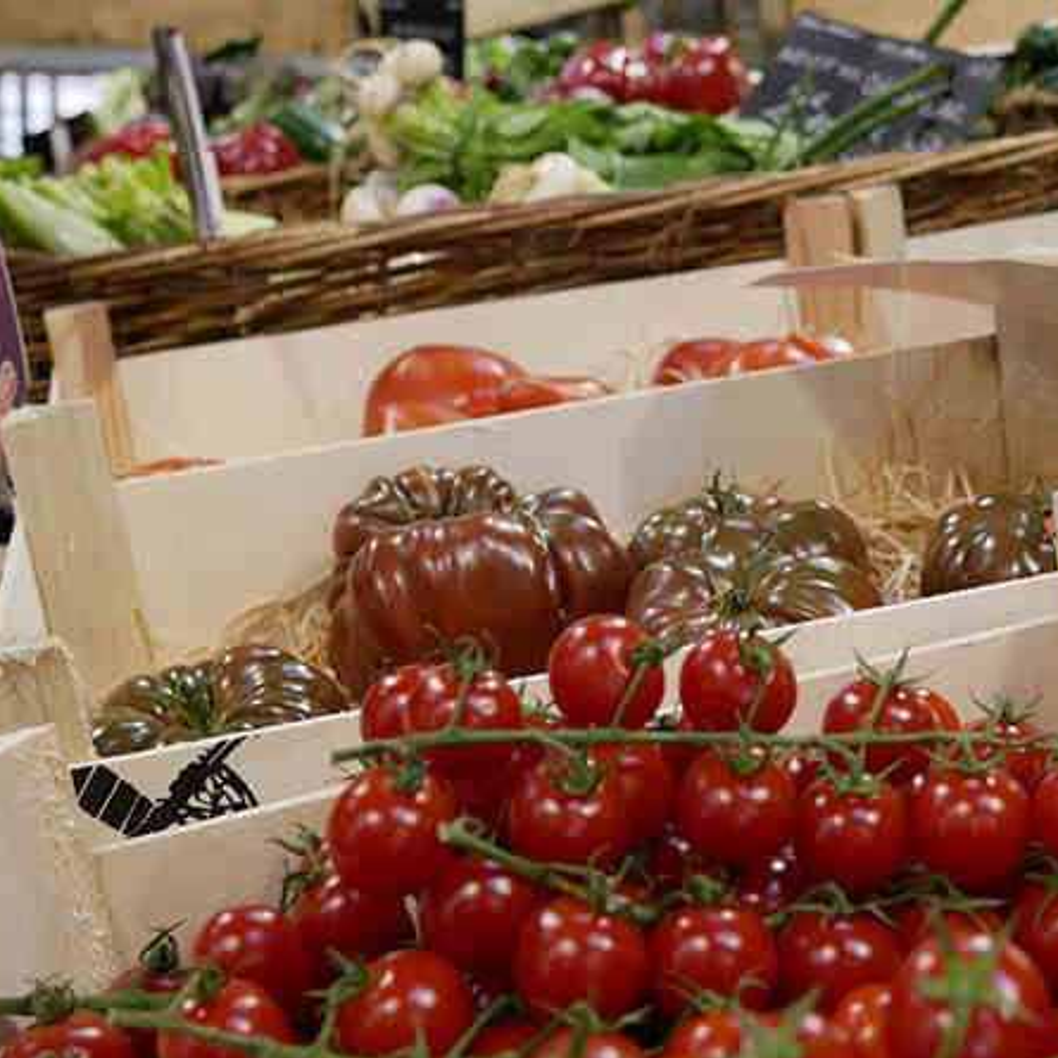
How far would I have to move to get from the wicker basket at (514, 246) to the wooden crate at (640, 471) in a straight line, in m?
~0.235 m
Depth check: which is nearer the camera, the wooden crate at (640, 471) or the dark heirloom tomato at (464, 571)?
The nearer one is the dark heirloom tomato.
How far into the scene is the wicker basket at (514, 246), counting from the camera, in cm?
It's about 117.0 cm away.
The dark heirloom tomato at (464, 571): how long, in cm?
Estimated 8.9 cm.
